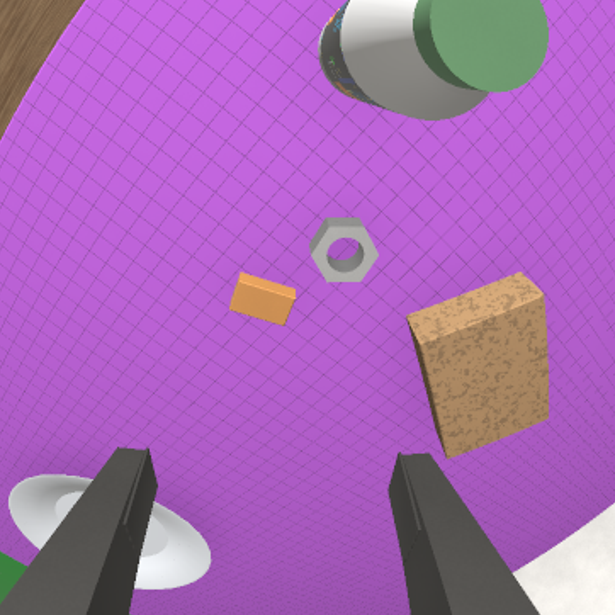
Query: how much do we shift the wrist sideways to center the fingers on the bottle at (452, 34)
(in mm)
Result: Right by 38mm
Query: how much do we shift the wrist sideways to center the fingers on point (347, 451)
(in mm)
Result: Right by 54mm
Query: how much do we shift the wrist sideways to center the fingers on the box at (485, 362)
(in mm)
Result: Right by 126mm
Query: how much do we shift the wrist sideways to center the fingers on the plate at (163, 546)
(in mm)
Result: Left by 110mm
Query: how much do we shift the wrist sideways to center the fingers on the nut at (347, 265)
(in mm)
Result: Right by 39mm
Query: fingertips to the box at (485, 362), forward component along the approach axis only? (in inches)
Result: Around 5.2in
